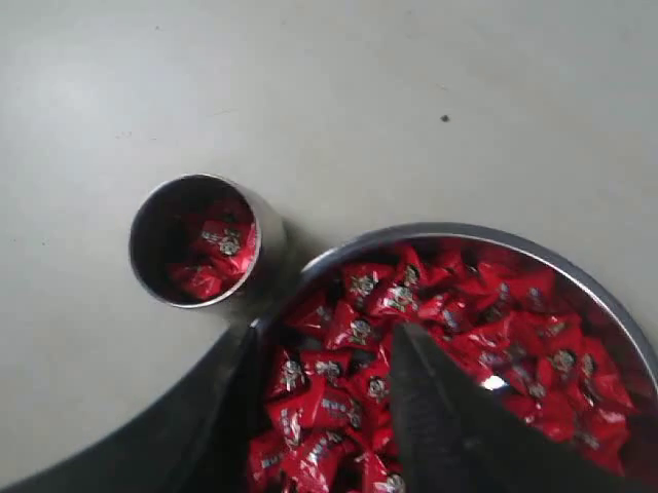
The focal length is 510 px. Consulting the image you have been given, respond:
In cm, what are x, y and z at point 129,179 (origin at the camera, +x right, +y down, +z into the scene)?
(-13.0, -3.0, 33.5)

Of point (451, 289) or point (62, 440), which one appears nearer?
point (451, 289)

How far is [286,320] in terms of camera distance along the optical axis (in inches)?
11.35

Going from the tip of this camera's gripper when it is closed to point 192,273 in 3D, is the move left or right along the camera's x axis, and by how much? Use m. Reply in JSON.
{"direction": "left", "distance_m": 0.072}

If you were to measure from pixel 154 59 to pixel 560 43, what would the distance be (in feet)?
0.867

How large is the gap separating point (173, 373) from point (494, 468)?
0.924ft

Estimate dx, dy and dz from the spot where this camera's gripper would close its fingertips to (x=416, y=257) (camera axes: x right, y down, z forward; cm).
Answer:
(5.0, -1.4, 15.9)

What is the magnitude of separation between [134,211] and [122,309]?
0.208 feet

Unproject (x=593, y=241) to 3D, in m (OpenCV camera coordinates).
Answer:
(0.156, 0.010, 0.300)

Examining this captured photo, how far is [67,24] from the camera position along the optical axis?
35.6cm

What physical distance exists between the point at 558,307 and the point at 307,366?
0.141 m

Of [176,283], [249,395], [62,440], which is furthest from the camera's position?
[62,440]

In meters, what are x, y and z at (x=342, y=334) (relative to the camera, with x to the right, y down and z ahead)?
(0.009, 0.063, 0.288)

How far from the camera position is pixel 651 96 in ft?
1.014

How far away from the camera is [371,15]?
33.5 centimetres

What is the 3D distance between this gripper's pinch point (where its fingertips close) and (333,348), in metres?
0.172

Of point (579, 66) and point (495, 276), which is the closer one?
point (495, 276)

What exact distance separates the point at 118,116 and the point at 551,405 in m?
0.314

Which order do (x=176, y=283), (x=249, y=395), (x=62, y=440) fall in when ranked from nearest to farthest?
(x=249, y=395) → (x=176, y=283) → (x=62, y=440)

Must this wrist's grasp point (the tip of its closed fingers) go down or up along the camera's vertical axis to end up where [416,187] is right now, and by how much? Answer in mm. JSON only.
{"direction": "up", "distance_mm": 55}

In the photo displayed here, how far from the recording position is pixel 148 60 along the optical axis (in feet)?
1.136

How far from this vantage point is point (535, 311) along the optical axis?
0.916 feet

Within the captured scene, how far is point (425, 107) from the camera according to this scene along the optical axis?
0.323m

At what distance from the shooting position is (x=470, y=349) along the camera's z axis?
27.6 cm

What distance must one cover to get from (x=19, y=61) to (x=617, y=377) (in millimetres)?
423

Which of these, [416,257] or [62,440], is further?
[62,440]

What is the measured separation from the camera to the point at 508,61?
1.056ft
